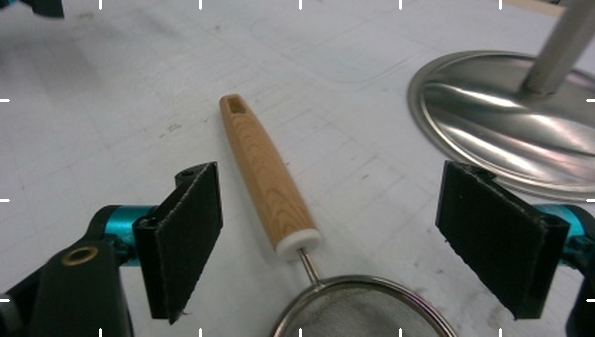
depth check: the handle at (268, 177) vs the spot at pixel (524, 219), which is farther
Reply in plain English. That would be the handle at (268, 177).
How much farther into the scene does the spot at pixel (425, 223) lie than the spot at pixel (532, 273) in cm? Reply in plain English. 8.4 cm behind.
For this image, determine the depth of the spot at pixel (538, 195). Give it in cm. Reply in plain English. I'd estimate 15.6 cm.
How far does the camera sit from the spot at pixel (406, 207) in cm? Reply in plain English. Looks like 15.6 cm.
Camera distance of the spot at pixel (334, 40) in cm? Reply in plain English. Depth: 27.6 cm.
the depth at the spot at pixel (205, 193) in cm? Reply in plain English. I'd estimate 9.0 cm.
